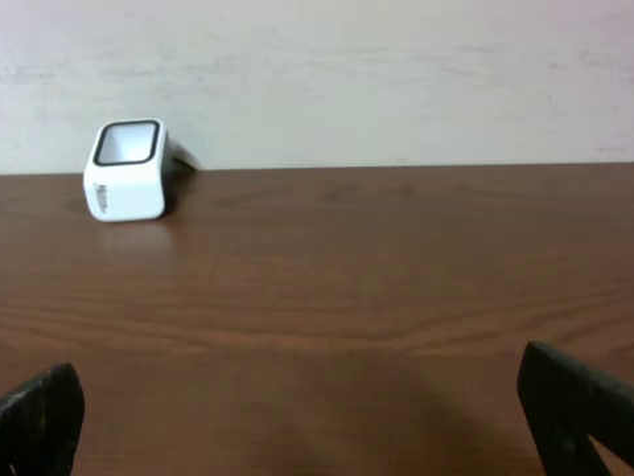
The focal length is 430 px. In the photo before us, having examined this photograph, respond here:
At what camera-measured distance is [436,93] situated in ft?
1.780

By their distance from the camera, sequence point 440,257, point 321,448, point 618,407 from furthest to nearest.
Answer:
point 440,257, point 321,448, point 618,407

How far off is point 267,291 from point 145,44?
0.362 m

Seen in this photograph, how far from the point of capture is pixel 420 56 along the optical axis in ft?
1.705

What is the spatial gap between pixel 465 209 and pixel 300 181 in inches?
8.16

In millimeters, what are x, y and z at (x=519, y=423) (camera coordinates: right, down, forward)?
(123, 113, 268)

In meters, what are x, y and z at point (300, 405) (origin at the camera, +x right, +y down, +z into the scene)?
(-0.011, 0.109, 0.279)

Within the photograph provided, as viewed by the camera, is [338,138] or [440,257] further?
[338,138]

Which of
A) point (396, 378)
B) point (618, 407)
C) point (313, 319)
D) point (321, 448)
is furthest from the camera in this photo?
point (313, 319)

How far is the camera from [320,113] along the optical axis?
559mm

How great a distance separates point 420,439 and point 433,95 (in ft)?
1.382

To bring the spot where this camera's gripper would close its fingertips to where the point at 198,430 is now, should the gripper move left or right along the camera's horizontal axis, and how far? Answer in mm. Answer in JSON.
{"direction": "left", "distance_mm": 67}

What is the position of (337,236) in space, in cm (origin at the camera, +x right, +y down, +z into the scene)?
(2.1, -0.2, 45.4)

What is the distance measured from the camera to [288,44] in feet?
1.689

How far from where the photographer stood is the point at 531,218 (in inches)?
18.85

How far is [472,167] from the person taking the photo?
1.953 ft

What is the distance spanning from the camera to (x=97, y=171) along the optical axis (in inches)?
17.91

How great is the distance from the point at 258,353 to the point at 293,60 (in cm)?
37.0

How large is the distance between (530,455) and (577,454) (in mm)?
201

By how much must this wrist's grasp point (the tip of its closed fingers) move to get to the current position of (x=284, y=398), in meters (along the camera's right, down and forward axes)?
(-0.015, 0.072, 0.188)

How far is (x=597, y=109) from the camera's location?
55.0cm

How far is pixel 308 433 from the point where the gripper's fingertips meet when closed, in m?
0.188

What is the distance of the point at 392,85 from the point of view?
0.539 meters

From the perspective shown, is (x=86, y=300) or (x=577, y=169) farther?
(x=577, y=169)

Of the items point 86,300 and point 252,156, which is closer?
point 86,300

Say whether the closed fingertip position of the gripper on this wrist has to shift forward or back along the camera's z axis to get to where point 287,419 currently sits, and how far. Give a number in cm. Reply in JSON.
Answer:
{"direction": "forward", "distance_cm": 17.6}

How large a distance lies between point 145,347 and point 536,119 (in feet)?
1.731
